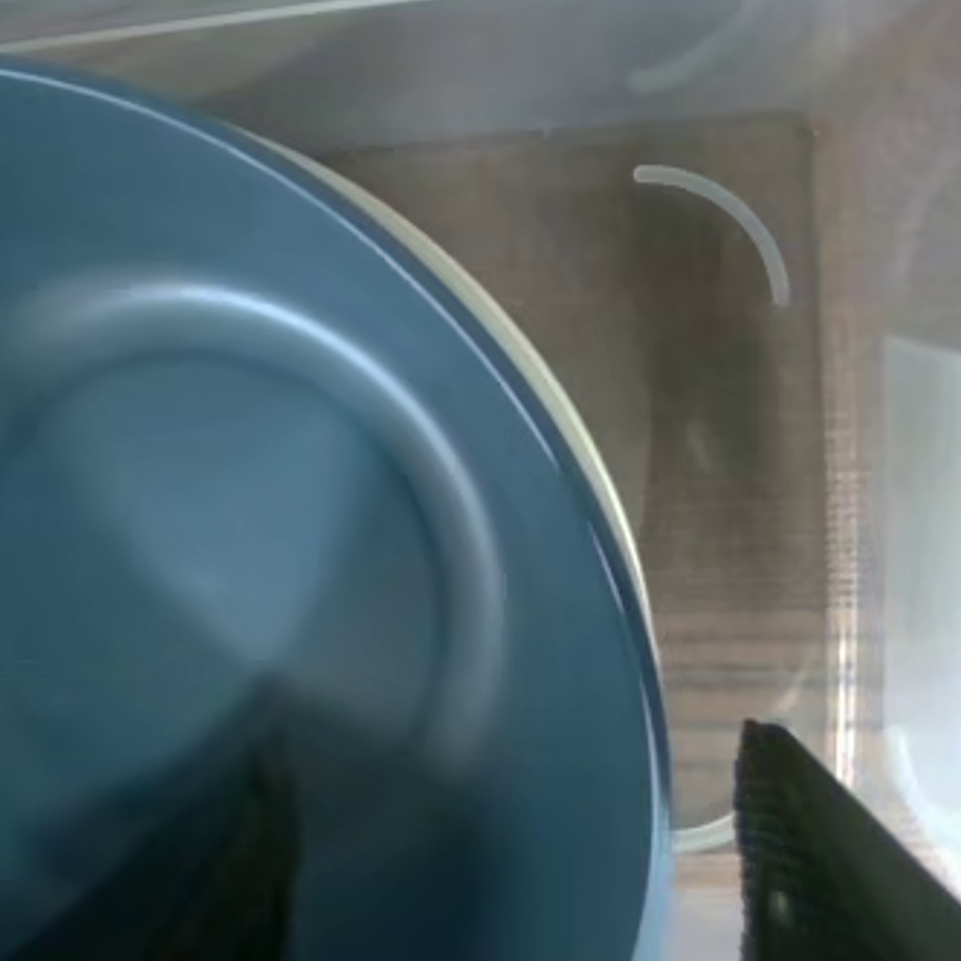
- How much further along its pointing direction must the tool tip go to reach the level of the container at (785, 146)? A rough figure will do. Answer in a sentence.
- Along where the gripper points, the separation between its tips and the container at (785, 146) is 11cm.
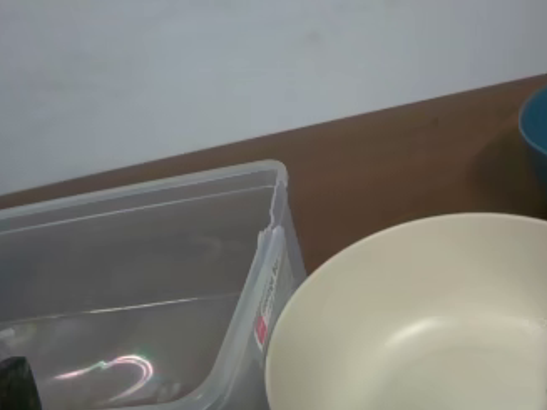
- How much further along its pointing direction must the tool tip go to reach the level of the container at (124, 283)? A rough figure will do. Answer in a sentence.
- Along where the gripper points, the separation between its tips and the container at (124, 283) is 27cm.
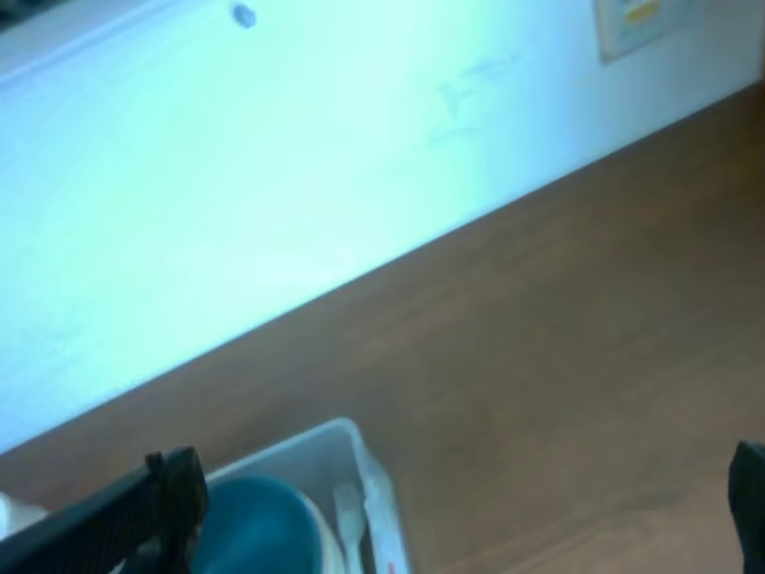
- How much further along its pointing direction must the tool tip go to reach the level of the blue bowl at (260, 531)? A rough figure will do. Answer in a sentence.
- Along where the gripper points, the separation between its tips and the blue bowl at (260, 531) is 24cm.
